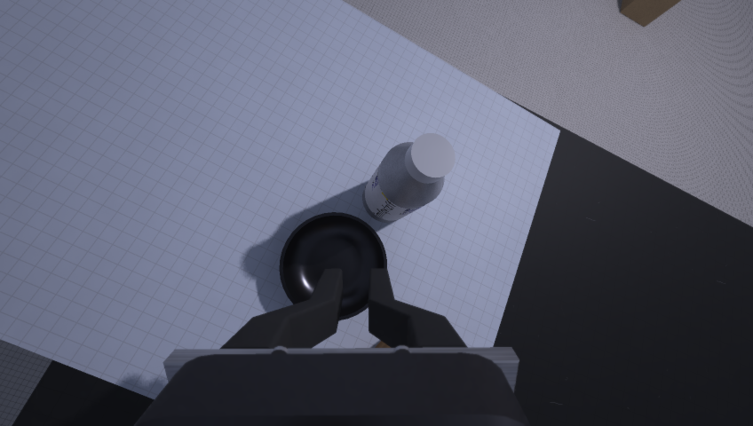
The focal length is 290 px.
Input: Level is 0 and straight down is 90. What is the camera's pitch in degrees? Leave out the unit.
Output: 74
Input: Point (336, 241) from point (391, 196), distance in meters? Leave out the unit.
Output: 0.088
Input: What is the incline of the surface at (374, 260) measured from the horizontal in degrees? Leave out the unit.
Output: 46
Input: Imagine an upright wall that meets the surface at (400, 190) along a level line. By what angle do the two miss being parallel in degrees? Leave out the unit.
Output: 27
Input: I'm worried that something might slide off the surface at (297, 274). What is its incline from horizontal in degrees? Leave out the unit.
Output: 39
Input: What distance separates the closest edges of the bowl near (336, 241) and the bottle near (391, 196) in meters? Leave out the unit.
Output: 0.013
